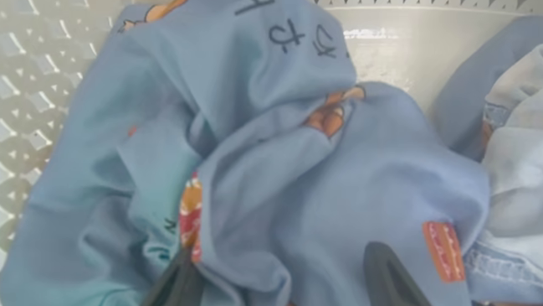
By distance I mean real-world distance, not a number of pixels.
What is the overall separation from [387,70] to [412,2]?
0.084 feet

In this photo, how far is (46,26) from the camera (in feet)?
0.413

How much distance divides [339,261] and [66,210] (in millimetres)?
83

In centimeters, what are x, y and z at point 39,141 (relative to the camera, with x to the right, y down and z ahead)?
(-7.4, -0.3, 13.6)

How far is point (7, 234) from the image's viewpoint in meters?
0.129

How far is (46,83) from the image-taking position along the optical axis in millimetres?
133

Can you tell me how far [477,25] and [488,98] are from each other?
0.046m

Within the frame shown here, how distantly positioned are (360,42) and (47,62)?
0.111 meters

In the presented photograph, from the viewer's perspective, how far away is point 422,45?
0.532ft

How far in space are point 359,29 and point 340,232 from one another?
0.095 metres

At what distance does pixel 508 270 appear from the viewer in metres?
0.101

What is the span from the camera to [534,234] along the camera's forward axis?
101 millimetres

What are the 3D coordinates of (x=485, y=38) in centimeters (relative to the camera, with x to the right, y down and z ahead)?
(7.9, -4.2, 15.1)

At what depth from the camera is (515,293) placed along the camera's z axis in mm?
103

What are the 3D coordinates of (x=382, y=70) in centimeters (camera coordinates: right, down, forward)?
(4.3, -3.2, 16.3)

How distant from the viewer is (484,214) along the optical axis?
0.101 meters

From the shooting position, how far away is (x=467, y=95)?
5.27 inches

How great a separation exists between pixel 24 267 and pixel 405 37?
0.506 ft
